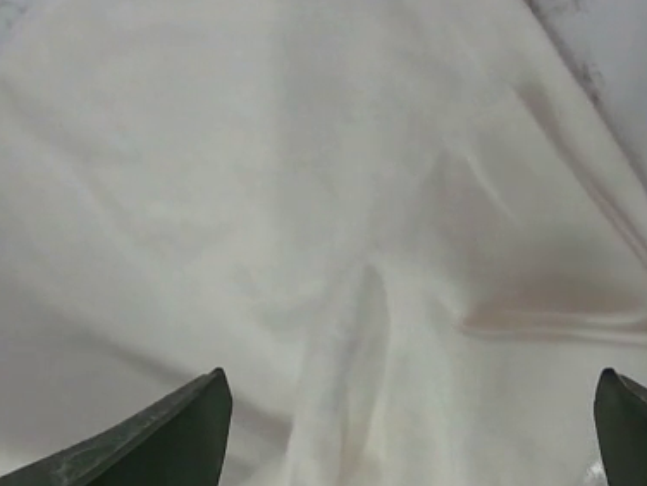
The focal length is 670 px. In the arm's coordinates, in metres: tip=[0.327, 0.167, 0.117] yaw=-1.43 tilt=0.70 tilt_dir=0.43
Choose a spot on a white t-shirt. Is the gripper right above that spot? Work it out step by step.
White t-shirt: at (301, 228)
Spot straight below the gripper: (479, 300)
Gap right in the image ≈ -0.068 m
Gap up in the image ≈ 0.026 m
Image right, in the arm's axes = (cos(yaw), sin(yaw)) = (cos(-1.43), sin(-1.43)) = (0.140, -0.990)
Image up, in the arm's axes = (-sin(yaw), cos(yaw)) = (0.990, 0.140)
Move = gap right × image right + gap up × image up = -0.068 × (0.140, -0.990) + 0.026 × (0.990, 0.140) = (0.016, 0.071) m
New position = tip + move = (0.327, 0.167) + (0.016, 0.071) = (0.343, 0.238) m
Length of the move = √(0.016² + 0.071²) = 0.073 m
Lined up (within 0.02 m)? 0.073 ≥ 0.02, so no
